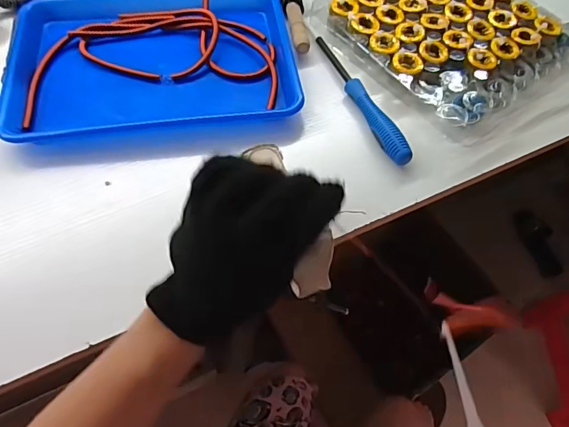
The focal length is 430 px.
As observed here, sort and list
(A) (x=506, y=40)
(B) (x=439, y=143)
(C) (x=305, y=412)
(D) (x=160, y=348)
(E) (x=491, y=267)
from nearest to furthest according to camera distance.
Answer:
(D) (x=160, y=348) < (B) (x=439, y=143) < (A) (x=506, y=40) < (C) (x=305, y=412) < (E) (x=491, y=267)

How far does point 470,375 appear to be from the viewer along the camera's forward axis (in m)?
1.24

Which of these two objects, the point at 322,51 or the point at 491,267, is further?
the point at 491,267

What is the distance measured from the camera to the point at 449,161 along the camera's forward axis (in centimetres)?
49.6

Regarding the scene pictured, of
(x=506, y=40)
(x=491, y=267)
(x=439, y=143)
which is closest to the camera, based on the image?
(x=439, y=143)

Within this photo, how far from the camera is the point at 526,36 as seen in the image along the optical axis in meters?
0.57

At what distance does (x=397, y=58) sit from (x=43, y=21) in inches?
18.30

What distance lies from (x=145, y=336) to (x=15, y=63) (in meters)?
0.45

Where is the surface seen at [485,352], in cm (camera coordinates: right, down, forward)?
(60.1, 41.5, 121.7)

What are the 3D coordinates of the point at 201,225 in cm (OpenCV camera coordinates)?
(-4.6, 0.7, 25.5)

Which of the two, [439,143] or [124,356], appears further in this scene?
[439,143]

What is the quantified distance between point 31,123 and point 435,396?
3.324ft

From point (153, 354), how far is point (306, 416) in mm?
415

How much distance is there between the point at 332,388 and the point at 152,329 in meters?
0.67

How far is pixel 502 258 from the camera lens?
1337 millimetres

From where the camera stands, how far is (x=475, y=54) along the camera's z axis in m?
0.55

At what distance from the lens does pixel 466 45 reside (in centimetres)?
56.0

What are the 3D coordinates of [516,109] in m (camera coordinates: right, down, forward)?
(0.303, -0.134, 0.537)

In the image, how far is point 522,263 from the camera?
1.31 m

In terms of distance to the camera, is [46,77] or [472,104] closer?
[472,104]

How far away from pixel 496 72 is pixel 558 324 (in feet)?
2.53

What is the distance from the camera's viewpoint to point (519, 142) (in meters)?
0.52

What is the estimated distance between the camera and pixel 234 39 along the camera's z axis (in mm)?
611
